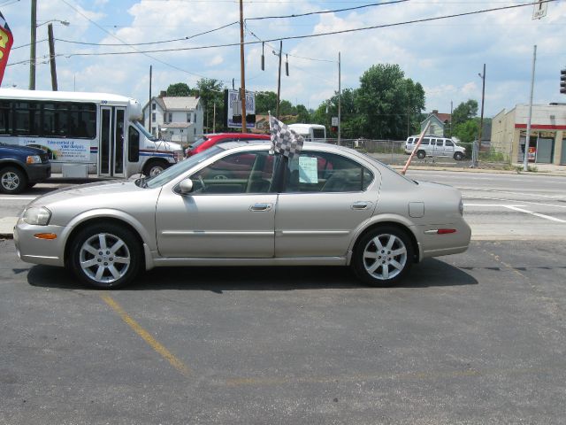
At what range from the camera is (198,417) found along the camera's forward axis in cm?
358

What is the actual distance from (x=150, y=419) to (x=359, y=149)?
169 feet

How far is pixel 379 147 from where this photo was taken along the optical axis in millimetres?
54562

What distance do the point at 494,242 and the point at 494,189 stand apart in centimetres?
1110

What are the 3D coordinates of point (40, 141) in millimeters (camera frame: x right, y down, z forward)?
(-6574, -1928, 16734)

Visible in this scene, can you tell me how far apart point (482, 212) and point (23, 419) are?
37.8ft

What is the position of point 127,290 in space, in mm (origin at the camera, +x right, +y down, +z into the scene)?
(-1529, 771, 6086)

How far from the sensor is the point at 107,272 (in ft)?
19.9

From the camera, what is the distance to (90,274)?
604 cm

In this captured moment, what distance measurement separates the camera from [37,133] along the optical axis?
16734 millimetres

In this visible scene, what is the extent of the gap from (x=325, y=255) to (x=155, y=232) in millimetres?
1744

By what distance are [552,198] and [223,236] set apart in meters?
13.8

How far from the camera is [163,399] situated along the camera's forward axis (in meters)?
3.79

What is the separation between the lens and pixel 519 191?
19.4m

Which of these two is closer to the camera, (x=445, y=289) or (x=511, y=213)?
(x=445, y=289)

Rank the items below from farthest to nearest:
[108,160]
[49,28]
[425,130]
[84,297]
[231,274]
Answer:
[49,28] > [108,160] > [425,130] > [231,274] > [84,297]

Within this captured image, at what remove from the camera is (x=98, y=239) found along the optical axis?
6.03m

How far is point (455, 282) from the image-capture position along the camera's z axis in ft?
22.7

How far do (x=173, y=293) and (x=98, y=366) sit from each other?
1.84 metres

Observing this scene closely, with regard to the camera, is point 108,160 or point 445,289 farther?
point 108,160

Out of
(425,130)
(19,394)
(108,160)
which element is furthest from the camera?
(108,160)

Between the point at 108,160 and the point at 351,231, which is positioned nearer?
the point at 351,231

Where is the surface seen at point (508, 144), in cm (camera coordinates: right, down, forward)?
(1902, -572, 5222)
